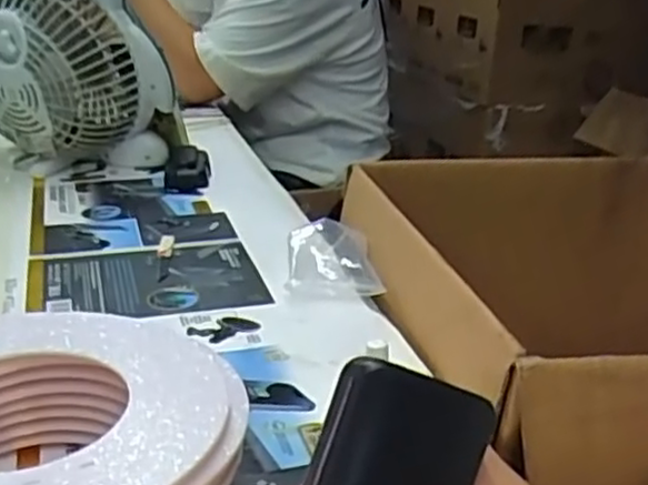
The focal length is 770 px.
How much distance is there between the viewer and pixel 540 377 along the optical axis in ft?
1.450

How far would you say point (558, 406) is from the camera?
0.447 meters

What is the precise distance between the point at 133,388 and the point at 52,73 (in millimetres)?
591

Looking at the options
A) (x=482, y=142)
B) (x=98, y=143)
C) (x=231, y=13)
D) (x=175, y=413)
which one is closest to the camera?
(x=175, y=413)

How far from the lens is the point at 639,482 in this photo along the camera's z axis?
458mm

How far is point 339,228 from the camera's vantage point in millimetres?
742

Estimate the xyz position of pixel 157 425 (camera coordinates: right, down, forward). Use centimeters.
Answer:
(-7.7, 8.5, 34.9)

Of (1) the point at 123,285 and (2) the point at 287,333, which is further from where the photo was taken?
(1) the point at 123,285

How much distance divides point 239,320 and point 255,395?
0.109m

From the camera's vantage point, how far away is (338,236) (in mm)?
744

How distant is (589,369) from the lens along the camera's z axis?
445 millimetres

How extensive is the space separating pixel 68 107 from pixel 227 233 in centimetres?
25.6

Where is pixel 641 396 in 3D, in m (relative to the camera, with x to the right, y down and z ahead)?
(0.193, 0.094, 0.454)

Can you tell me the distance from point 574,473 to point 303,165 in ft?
3.467

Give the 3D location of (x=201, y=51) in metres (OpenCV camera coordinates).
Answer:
(-0.193, -0.298, 1.279)

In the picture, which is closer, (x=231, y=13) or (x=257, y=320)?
(x=257, y=320)

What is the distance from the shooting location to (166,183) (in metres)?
0.949

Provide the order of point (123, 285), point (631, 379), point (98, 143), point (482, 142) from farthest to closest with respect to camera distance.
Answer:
point (482, 142)
point (98, 143)
point (123, 285)
point (631, 379)

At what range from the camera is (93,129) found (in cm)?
92.8

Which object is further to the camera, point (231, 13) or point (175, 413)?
point (231, 13)

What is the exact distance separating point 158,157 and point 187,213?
0.175 metres

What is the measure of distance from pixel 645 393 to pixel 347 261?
1.048 feet

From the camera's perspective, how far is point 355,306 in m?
0.638
